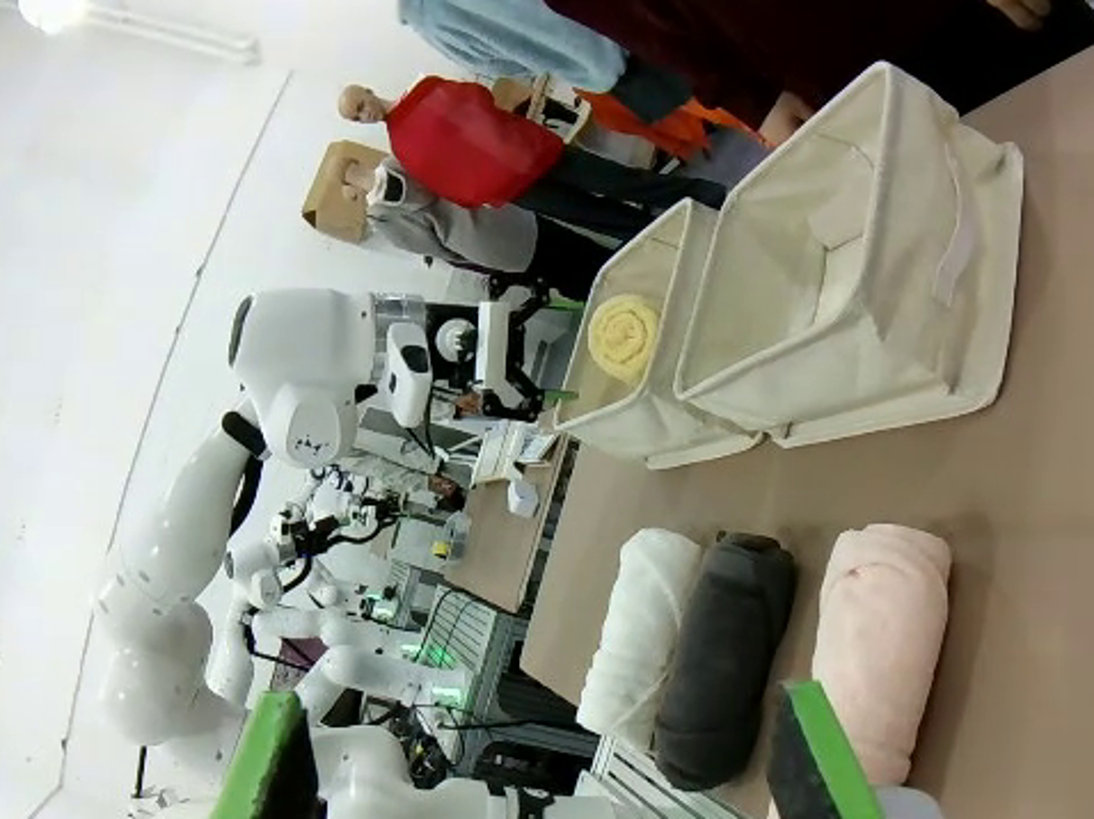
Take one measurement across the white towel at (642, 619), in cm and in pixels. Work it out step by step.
Actual size ≈ 20.3 cm
Opposite edges: (611, 734), (667, 531)
Size in the image = √((667 − 611)² + (734 − 531)²) = 211 px
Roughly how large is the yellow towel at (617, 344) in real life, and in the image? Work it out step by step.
Actual size ≈ 8.1 cm
Opposite edges: (607, 372), (637, 295)
Size in the image = √((637 − 607)² + (372 − 295)²) = 83 px
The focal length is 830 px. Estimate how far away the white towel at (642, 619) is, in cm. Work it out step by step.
Depth = focal length × actual size ÷ size in the image = 830 × 20.3 ÷ 211 = 79.9 cm
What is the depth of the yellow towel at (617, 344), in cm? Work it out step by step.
Depth = focal length × actual size ÷ size in the image = 830 × 8.1 ÷ 83 = 81.0 cm
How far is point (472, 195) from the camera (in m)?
3.125
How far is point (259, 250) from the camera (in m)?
4.405
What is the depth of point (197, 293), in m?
4.294
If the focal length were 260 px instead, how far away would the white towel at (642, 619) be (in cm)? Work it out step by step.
Depth = focal length × actual size ÷ size in the image = 260 × 20.3 ÷ 211 = 25.0 cm
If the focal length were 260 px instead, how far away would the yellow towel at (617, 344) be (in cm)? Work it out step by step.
Depth = focal length × actual size ÷ size in the image = 260 × 8.1 ÷ 83 = 25.4 cm
